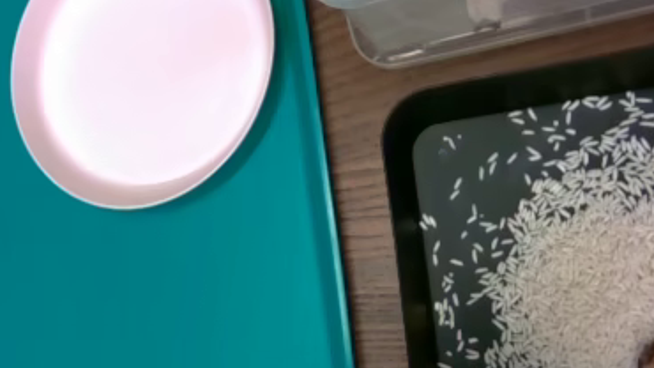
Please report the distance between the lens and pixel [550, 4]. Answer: Around 0.278 m
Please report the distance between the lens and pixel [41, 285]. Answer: Around 0.369 m
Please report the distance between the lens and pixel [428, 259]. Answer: Around 0.310 m
